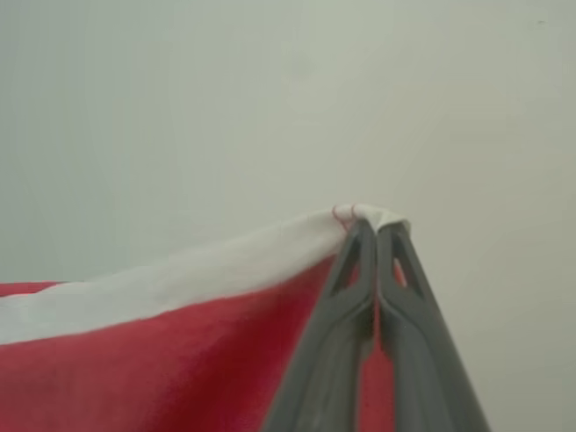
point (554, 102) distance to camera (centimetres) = 49.0
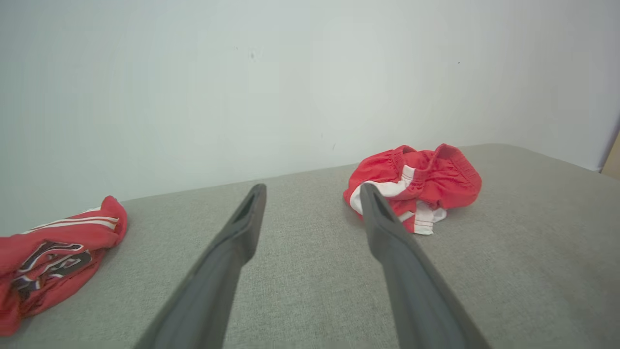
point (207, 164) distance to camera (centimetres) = 62.6
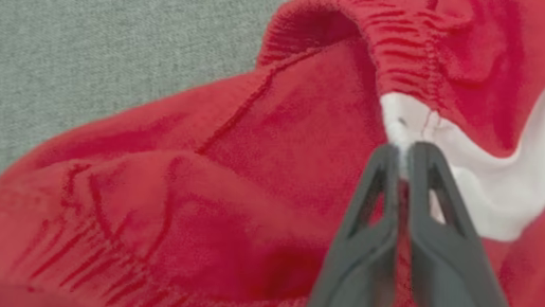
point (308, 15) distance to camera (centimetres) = 14.3
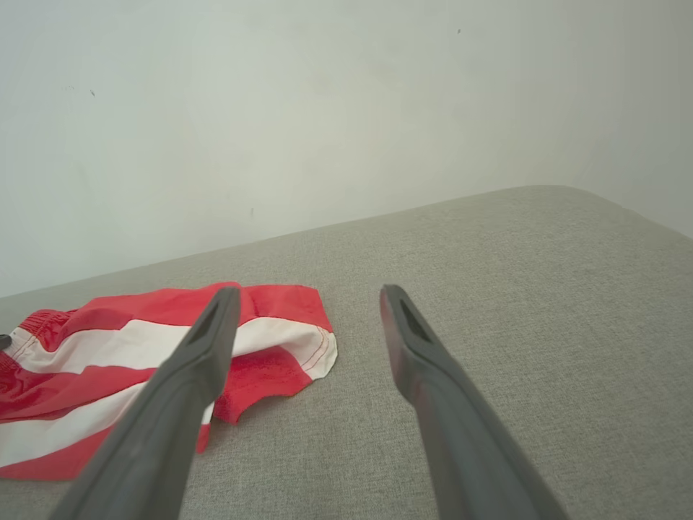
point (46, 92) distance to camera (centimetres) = 54.1
